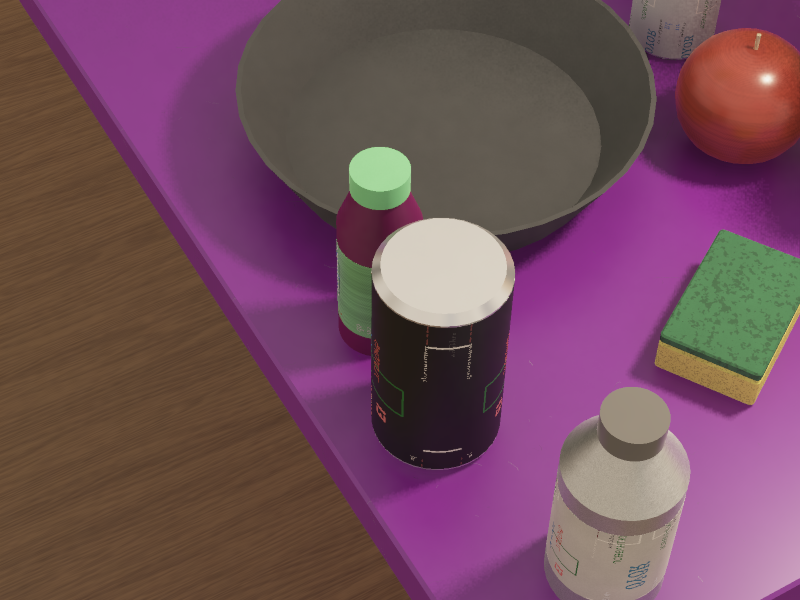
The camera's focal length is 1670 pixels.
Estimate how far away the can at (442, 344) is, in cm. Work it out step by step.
Actual size: about 6.4 cm
Endpoints: (371, 344), (507, 344)
Size in pixels = 507 - 371 = 136 px
Depth = focal length * actual size / size in pixels = 1670 * 6.4 / 136 = 78.6 cm
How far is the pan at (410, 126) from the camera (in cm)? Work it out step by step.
Actual size: about 22.8 cm
Endpoints: (243, 126), (651, 126)
Size in pixels = 651 - 243 = 408 px
Depth = focal length * actual size / size in pixels = 1670 * 22.8 / 408 = 93.3 cm
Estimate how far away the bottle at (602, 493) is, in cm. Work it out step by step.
Actual size: about 5.6 cm
Endpoints: (555, 486), (682, 506)
Size in pixels = sqrt((682 - 555)^2 + (506 - 486)^2) = 129 px
Depth = focal length * actual size / size in pixels = 1670 * 5.6 / 129 = 72.5 cm
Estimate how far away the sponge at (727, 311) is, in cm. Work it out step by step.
Actual size: about 5.8 cm
Endpoints: (685, 290), (785, 341)
Size in pixels = sqrt((785 - 685)^2 + (341 - 290)^2) = 112 px
Depth = focal length * actual size / size in pixels = 1670 * 5.8 / 112 = 86.5 cm
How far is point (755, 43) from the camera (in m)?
0.933
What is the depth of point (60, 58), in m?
1.063
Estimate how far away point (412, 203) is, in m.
0.822
